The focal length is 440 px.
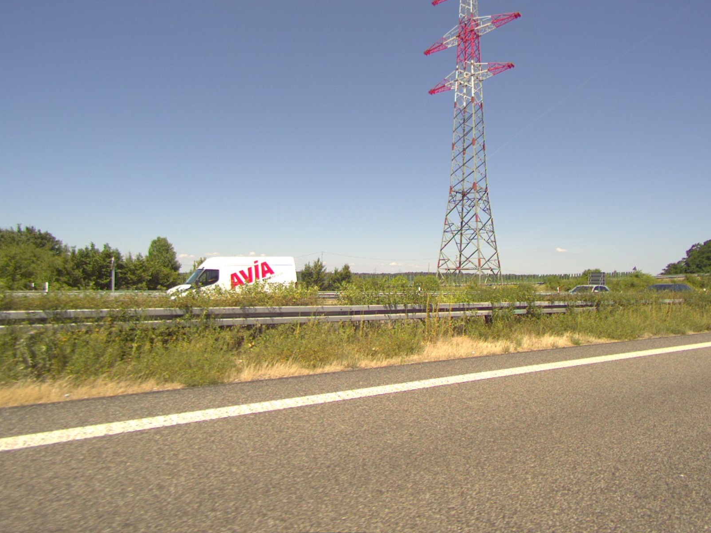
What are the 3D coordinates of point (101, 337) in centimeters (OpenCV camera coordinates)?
(-369, 99, 620)

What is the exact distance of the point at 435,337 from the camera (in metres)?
8.97

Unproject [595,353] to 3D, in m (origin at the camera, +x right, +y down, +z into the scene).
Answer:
(4.47, 1.55, 8.35)

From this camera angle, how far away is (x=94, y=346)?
5914mm

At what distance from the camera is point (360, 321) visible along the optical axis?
365 inches

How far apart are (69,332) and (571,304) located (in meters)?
12.2

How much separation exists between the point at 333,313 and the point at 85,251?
38.3 meters

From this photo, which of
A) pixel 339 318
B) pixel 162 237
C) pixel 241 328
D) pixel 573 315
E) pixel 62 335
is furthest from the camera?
pixel 162 237

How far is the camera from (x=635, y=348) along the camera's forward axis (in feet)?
29.7

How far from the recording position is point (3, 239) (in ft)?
136

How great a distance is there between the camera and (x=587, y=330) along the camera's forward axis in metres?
10.7

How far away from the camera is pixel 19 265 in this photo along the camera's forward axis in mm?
36600

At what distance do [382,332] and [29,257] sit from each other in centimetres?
4318

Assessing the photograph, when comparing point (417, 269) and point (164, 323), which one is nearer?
point (164, 323)

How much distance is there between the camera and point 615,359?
7.89 meters

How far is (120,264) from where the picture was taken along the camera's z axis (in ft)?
135

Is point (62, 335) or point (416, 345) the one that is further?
point (416, 345)

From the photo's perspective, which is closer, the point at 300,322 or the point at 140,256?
the point at 300,322

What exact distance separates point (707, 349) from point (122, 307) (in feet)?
36.0

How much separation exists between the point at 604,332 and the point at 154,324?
10.2 m

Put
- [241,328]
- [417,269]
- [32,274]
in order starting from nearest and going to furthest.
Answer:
[241,328] < [32,274] < [417,269]

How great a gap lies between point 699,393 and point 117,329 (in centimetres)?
802

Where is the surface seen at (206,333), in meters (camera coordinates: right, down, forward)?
(-2.37, 1.03, 6.88)
